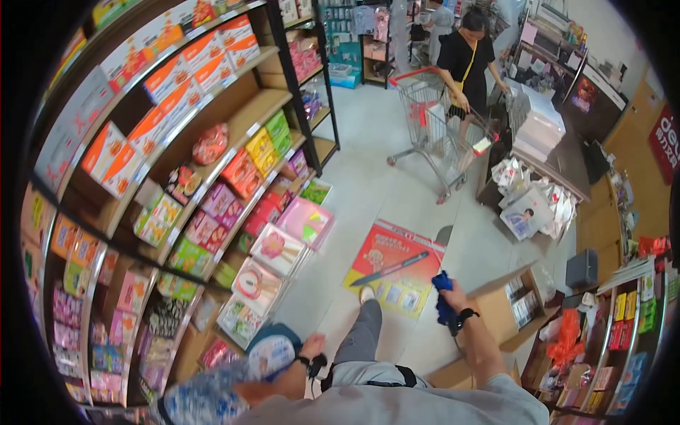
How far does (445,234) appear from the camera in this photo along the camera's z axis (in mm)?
1491

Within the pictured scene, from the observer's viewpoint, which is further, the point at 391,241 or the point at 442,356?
the point at 391,241

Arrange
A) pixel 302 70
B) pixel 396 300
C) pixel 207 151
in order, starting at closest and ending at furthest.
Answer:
pixel 207 151
pixel 302 70
pixel 396 300

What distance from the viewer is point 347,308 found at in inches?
50.99

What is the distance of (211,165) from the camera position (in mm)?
819

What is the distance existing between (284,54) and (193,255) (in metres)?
1.118

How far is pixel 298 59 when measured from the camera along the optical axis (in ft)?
3.031

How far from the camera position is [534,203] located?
1057 millimetres

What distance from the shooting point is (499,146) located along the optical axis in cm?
154.1

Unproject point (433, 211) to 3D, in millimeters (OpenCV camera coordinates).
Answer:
(588, -59, 1568)

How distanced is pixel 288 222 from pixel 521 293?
1.611 m

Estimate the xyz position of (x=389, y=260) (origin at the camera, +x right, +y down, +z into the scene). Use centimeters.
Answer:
(23.1, 28.6, 146.0)

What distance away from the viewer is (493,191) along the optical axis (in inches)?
53.76

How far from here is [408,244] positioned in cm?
149.1

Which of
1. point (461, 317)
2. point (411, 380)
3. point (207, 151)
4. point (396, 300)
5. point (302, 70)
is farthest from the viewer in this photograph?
point (396, 300)

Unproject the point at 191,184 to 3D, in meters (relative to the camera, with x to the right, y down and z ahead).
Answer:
(-0.706, -0.150, 0.738)

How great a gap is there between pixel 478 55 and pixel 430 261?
143.2 centimetres

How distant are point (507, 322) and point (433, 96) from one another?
4.686ft

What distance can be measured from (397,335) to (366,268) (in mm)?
511

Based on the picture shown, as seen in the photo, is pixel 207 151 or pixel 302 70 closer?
pixel 207 151

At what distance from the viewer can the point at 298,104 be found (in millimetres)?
1128

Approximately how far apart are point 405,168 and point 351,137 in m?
0.634
